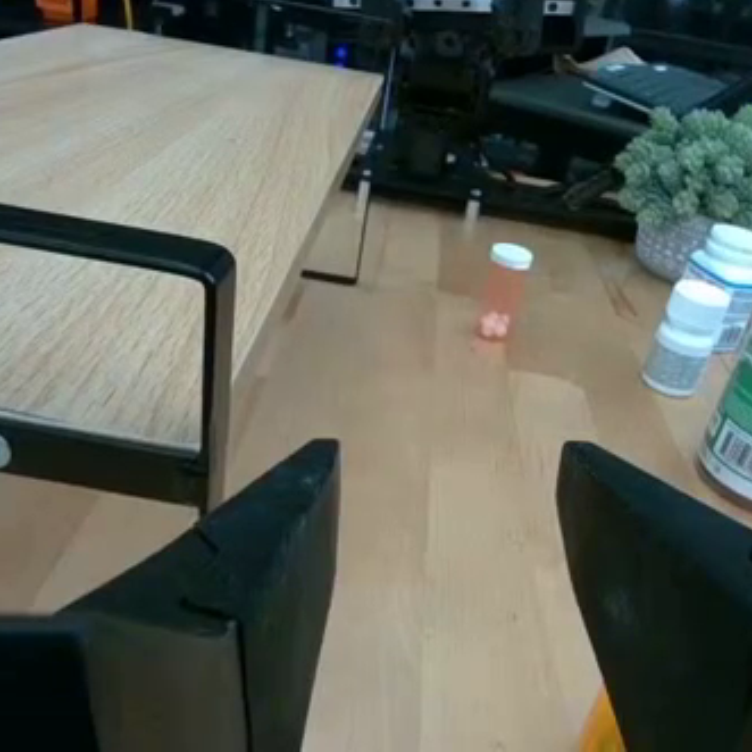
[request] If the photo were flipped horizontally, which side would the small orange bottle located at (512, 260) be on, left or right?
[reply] left
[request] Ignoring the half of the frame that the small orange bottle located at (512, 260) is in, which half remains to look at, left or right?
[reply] left
